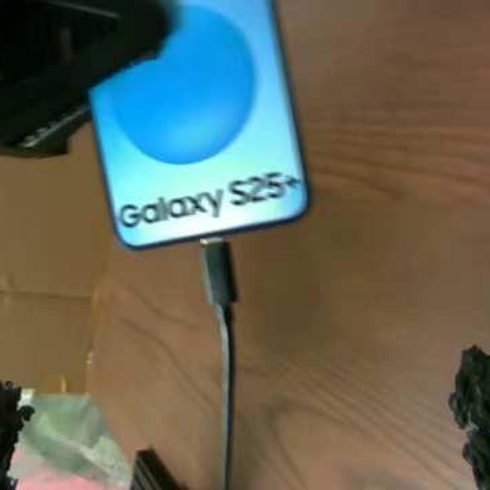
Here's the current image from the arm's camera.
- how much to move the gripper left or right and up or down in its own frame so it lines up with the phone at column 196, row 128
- 0.3 inches to the left, then 1.7 inches up.
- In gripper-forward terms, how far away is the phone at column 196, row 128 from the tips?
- About 3.3 inches.
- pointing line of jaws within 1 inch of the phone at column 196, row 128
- Nope.
